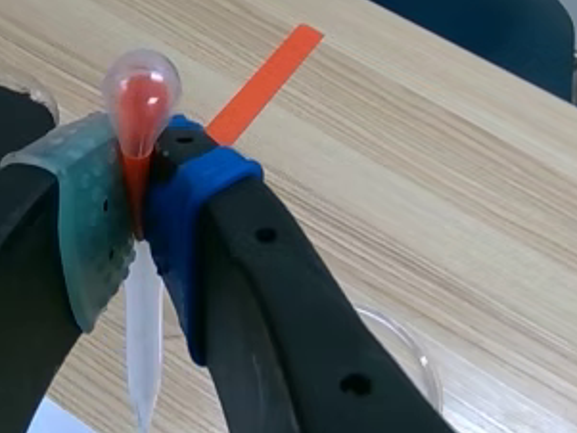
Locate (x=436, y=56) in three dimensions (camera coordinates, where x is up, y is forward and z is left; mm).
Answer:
(119, 558, -108)

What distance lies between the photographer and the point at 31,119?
0.426 meters

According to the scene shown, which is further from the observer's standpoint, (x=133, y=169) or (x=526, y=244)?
(x=526, y=244)

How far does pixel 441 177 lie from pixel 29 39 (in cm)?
28.0

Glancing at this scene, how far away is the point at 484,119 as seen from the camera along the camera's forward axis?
1.742ft

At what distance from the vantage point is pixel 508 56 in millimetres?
1084

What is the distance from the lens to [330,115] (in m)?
0.495

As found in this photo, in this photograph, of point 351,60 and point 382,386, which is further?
point 351,60

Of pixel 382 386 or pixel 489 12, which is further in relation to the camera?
pixel 489 12

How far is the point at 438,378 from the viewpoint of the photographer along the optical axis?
1.327 feet

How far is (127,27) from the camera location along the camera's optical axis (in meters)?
0.493

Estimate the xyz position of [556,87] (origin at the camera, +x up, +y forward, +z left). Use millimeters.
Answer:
(184, 1085, -377)

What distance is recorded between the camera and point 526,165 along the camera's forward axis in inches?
20.30

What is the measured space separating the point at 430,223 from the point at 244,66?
159 mm

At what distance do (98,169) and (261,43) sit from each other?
0.424 meters

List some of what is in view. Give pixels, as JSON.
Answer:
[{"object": "dropper", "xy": [146, 347]}]

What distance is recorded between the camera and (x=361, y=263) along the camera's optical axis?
0.435 meters
